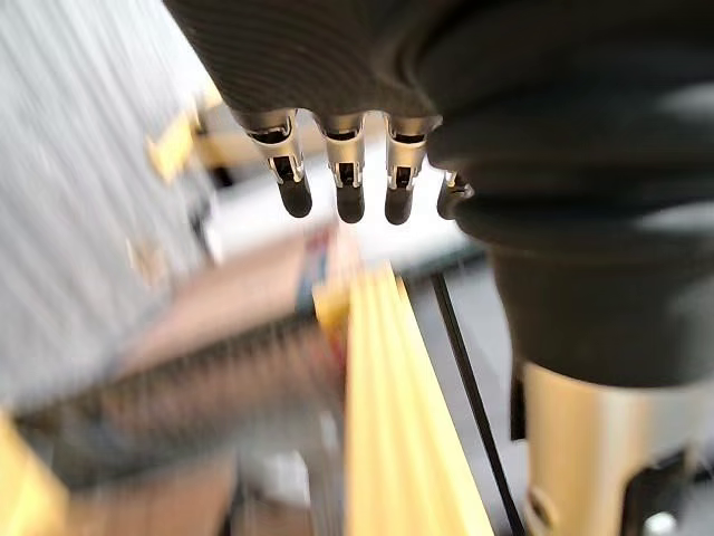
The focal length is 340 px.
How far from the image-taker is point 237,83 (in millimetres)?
79

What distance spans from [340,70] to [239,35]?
20mm

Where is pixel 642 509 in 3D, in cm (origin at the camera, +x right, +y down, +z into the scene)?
(5.7, 4.8, 7.0)

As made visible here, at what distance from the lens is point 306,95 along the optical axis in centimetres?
8.2

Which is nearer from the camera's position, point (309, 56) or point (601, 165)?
point (601, 165)

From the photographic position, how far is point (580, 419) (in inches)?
2.58

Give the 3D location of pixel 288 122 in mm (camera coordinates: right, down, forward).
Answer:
(-26, -50, 110)

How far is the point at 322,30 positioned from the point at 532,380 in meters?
0.079

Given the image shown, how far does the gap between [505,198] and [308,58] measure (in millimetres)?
48

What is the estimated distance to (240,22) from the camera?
6.3 cm

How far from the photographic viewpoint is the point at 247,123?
0.104m

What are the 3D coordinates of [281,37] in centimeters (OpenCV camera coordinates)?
(-1.6, -4.5, 6.4)

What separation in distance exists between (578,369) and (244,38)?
88 millimetres

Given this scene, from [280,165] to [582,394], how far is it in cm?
13.0

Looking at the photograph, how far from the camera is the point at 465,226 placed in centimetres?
7.0

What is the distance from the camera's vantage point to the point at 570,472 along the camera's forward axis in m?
0.072

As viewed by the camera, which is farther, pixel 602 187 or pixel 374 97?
pixel 374 97

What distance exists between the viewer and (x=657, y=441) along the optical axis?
61 mm

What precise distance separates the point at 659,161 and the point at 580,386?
0.040 meters

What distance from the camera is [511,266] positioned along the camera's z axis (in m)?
0.063
